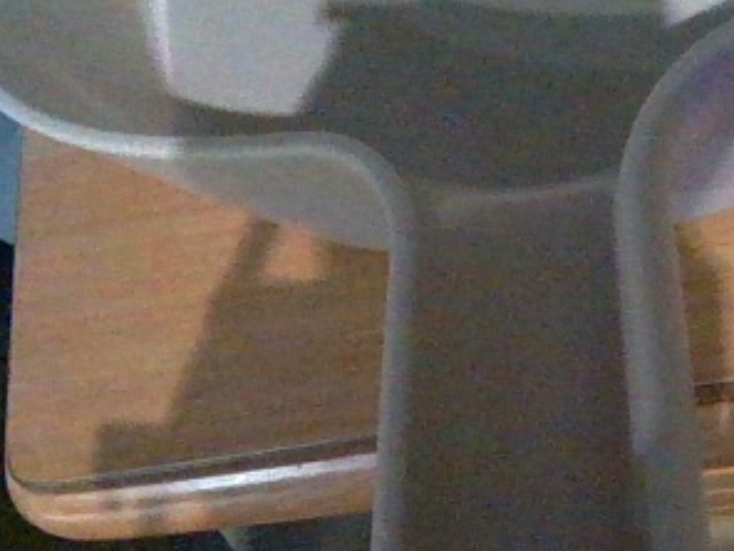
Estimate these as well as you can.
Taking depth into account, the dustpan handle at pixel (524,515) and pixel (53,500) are 13.9 centimetres apart.
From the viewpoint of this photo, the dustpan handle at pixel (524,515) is 9.7 centimetres away.
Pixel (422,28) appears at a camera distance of 20.2 centimetres.
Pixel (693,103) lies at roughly 11.1 centimetres from the camera.
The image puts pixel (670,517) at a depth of 8.6 centimetres.
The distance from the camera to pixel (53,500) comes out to 20.9 centimetres.
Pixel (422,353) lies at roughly 11.0 centimetres from the camera.
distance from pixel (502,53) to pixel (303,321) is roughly 6.3 centimetres
